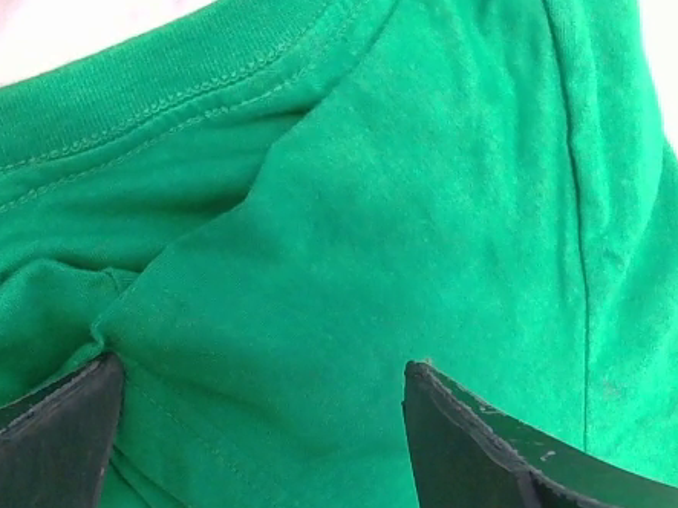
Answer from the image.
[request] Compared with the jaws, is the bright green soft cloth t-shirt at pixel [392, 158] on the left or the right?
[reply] Right
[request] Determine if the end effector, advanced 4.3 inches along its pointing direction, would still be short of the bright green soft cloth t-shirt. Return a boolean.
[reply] False
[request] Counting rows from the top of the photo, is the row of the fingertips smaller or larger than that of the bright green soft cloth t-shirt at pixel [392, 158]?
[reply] Larger
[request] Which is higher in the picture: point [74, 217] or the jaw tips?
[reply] Point [74, 217]
